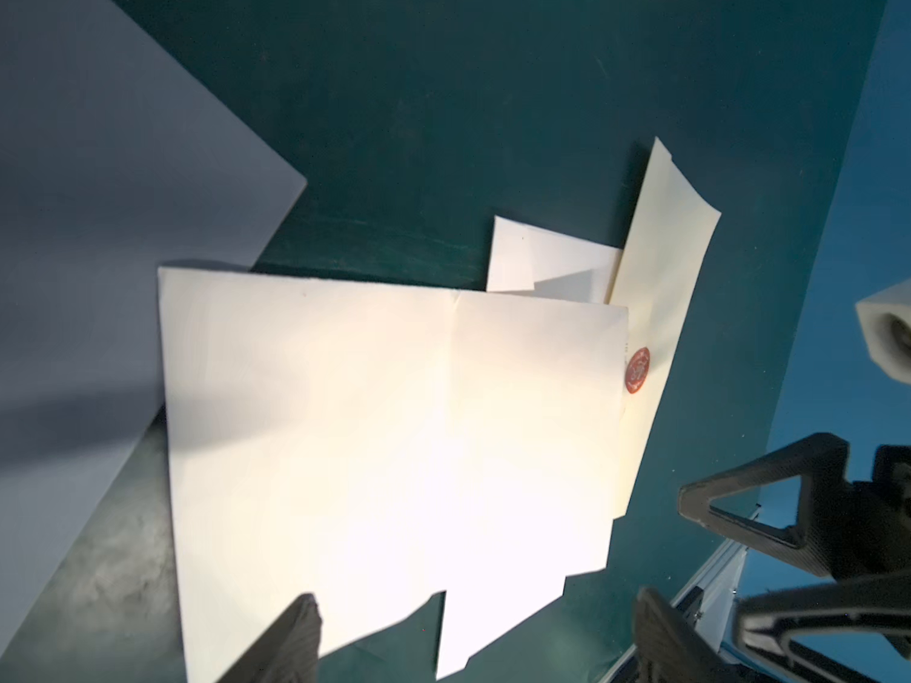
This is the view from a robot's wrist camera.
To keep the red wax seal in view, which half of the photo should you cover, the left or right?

left

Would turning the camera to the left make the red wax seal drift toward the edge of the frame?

yes

